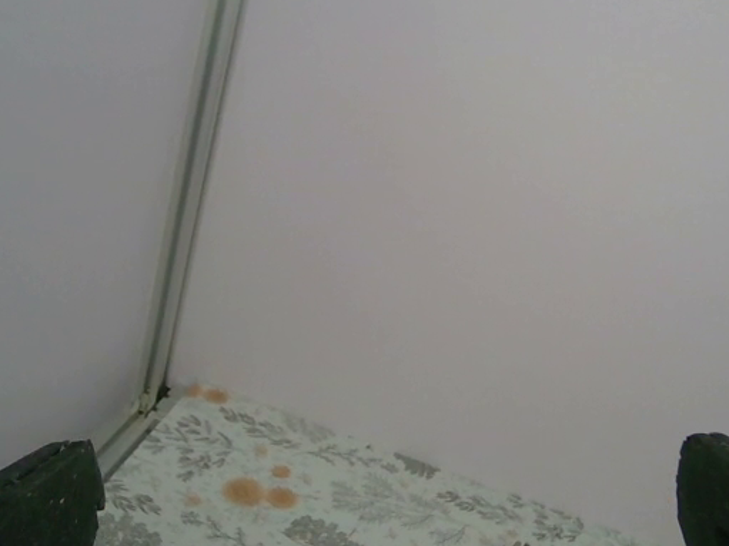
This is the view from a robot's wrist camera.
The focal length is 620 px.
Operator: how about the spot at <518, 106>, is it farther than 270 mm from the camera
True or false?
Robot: True
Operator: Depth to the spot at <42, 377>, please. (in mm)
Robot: Around 539 mm
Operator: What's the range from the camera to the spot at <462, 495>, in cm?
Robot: Around 73.7 cm
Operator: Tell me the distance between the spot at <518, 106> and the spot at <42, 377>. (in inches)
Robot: Around 20.1 in
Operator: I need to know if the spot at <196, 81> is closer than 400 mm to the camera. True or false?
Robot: False
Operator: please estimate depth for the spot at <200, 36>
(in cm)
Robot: Around 61.4 cm
